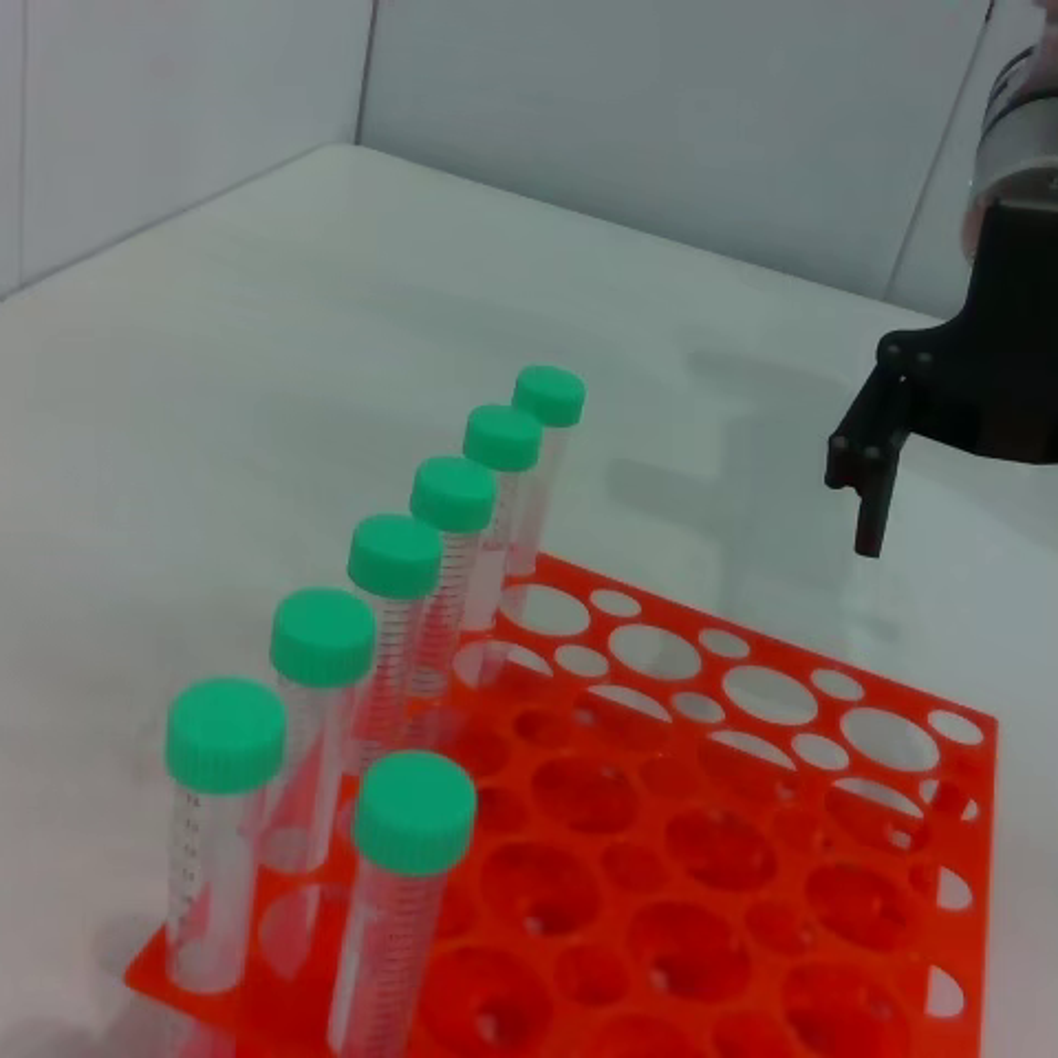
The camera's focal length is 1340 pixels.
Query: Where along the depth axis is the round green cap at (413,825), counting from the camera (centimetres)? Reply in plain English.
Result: It's 23.0cm away.
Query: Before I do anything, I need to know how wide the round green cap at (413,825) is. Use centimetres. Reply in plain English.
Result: It measures about 2.1cm.
